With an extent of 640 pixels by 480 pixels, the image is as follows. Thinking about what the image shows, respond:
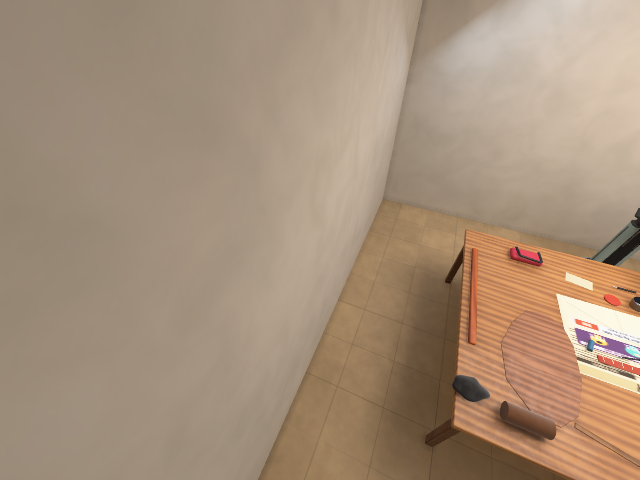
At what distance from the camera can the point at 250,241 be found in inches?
34.76

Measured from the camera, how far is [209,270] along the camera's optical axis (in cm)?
72.8

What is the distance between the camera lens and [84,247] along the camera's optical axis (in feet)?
1.389

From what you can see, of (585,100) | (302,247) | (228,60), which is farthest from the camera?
(585,100)

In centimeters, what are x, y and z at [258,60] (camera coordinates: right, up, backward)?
(-15.5, 45.2, -67.3)

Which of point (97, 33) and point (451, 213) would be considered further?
point (451, 213)

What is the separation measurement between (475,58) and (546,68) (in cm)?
63.2

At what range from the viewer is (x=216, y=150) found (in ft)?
2.057

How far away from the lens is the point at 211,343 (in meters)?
0.839

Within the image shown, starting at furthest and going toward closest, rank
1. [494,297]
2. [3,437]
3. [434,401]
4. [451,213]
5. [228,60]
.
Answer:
[451,213] > [434,401] > [494,297] > [228,60] > [3,437]

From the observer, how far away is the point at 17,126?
318 millimetres

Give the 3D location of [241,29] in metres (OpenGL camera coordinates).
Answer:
(-0.175, 0.468, -0.594)

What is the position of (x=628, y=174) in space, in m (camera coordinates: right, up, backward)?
(3.220, 0.684, -2.790)

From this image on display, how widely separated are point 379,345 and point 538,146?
2.771 metres

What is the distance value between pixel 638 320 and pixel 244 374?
2709 mm

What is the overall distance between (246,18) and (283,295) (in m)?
1.048

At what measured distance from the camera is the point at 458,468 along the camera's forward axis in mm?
1908

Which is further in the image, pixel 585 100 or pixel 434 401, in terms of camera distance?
pixel 585 100

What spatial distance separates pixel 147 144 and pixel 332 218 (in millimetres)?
1339

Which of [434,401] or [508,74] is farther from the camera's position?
[508,74]

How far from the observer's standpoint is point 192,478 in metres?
0.973

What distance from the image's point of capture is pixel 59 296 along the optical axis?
0.410 metres

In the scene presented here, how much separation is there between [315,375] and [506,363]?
144.6cm
